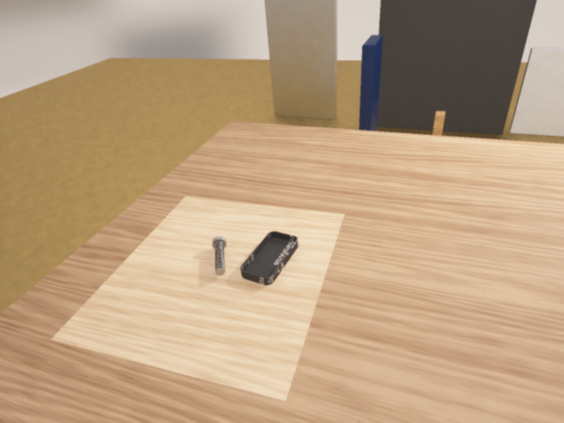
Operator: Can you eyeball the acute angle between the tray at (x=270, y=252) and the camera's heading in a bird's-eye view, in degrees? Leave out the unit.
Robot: 29
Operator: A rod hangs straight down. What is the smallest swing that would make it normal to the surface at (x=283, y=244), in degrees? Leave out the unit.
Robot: 1
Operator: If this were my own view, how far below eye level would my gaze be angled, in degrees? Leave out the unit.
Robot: 34
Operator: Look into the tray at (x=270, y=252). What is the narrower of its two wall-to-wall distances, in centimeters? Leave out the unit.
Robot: 5
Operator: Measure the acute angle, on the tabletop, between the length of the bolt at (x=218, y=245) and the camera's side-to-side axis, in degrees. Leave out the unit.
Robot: 81
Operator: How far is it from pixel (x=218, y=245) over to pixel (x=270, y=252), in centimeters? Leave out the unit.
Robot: 9
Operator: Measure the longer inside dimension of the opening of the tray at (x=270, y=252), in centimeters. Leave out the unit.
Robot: 11
